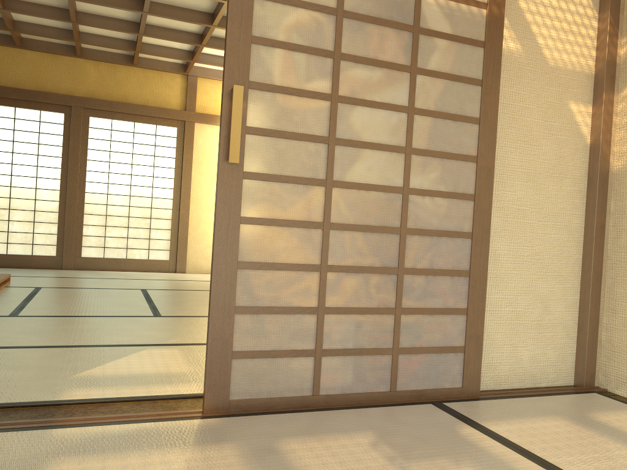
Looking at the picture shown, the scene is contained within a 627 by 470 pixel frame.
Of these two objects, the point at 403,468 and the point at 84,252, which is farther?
the point at 84,252

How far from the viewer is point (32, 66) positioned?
7215 millimetres

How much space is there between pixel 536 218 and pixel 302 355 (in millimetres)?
1458

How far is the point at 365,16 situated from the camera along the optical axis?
2.33 meters

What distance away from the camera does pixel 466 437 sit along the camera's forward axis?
6.73ft

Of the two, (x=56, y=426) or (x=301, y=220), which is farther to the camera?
(x=301, y=220)

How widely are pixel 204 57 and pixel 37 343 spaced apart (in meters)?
5.17

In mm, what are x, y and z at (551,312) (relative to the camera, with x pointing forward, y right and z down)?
(2892, 1267, 413)

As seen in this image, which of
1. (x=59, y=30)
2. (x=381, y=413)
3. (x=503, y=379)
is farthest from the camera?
(x=59, y=30)

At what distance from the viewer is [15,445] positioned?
173 cm

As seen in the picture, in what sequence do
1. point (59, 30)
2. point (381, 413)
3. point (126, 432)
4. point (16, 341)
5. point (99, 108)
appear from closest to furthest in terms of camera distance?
point (126, 432), point (381, 413), point (16, 341), point (59, 30), point (99, 108)

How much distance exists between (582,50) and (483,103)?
2.69 feet

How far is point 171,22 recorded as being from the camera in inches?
247

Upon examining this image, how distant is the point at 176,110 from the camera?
7.84 meters

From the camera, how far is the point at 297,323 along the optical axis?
2.27m

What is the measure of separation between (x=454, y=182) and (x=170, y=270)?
611cm

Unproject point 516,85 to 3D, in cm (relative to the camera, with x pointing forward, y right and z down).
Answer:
(276, 103, -76)

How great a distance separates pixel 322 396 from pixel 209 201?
6.14 metres

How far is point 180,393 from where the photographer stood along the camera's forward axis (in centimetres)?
236

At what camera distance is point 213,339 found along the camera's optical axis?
7.00 feet

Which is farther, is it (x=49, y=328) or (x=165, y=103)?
(x=165, y=103)

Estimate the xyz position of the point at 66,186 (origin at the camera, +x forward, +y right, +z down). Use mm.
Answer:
(7399, -3367, -663)

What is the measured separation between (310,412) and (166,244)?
6122 millimetres
